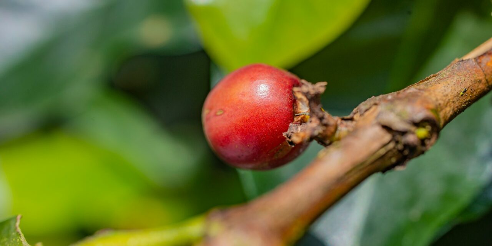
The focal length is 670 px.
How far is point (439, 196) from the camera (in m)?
0.119
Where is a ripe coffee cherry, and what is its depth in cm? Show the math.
Position in the image: (252, 117)
Endpoints: (246, 168), (258, 64)
Size in pixels = √((258 - 246)² + (168 - 64)²) = 105 px
Actual size ≈ 1.5 cm
Distance from the camera = focal length · actual size / size in pixels = 670 · 1.5 / 105 = 9.6 cm
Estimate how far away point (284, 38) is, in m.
0.122
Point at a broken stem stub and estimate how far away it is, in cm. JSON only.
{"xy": [311, 117], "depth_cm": 8.2}
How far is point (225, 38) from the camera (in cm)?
12.5
